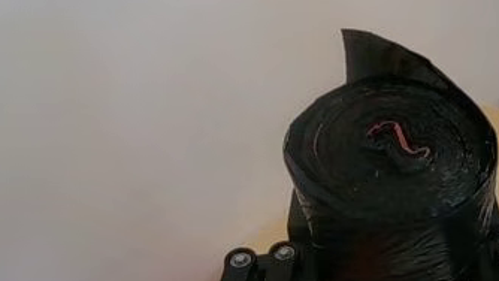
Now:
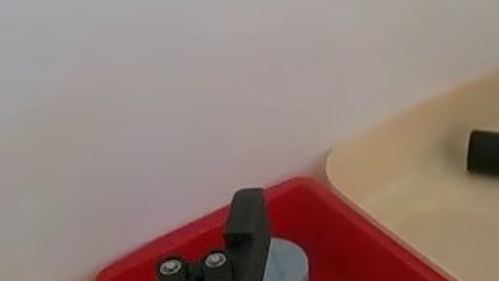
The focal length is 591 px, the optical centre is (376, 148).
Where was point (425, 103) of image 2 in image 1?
hidden
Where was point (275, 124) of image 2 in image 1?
[157, 248]
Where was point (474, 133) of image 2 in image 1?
hidden
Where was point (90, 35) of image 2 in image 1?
out of view
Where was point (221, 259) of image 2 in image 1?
on the gripper
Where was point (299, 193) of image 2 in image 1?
out of view
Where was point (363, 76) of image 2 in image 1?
[255, 170]
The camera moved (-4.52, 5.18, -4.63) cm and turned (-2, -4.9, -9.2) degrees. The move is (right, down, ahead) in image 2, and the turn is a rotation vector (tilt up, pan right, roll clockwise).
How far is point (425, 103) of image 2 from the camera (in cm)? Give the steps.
Same point in image 1: hidden, so can't triangulate
Depth ≈ 60.8 cm
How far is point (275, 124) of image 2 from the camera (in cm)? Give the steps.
Same point in image 1: (157, 248)
Lens distortion: small
With the camera's turn undone = (157, 248) rotated by (2, 4.9, 9.2) degrees = (202, 193)
Shift in x = 202 - 275 = -73 px
Pixels from centre = 202 - 376 = -174 px
Depth = (focal length · move right - pixels from centre · move ahead) / shift = (591 · (-4.52) - (-174) · (-4.63)) / (-73) = (-2671.32 - 805.62) / (-73) = -3476.94 / (-73) = 47.6 cm
